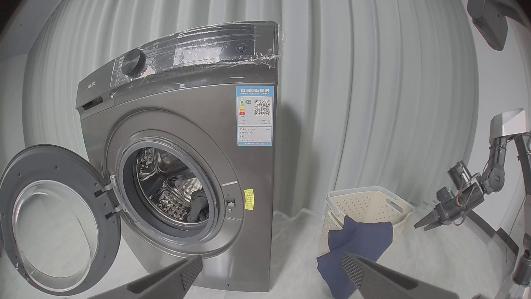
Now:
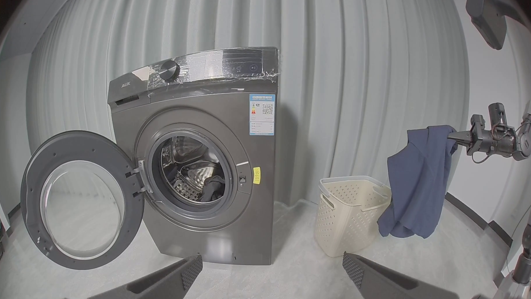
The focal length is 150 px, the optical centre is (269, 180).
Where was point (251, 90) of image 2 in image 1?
[238, 81]
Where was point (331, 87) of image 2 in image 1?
[339, 84]
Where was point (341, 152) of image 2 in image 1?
[349, 158]
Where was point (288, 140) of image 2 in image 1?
[289, 145]
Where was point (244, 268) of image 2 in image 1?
[239, 294]
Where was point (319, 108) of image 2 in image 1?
[326, 109]
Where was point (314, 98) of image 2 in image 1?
[320, 97]
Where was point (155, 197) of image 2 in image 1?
[132, 218]
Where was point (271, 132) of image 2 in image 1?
[268, 141]
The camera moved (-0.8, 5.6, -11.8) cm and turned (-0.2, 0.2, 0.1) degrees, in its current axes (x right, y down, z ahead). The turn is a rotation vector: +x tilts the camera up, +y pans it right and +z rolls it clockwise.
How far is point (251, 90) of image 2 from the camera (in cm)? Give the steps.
Same point in image 1: (238, 81)
Lens distortion: too large to triangulate
Estimated depth: about 34.8 cm
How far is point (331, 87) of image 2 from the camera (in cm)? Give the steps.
Same point in image 1: (339, 84)
Lens distortion: too large to triangulate
Estimated depth: about 79.1 cm
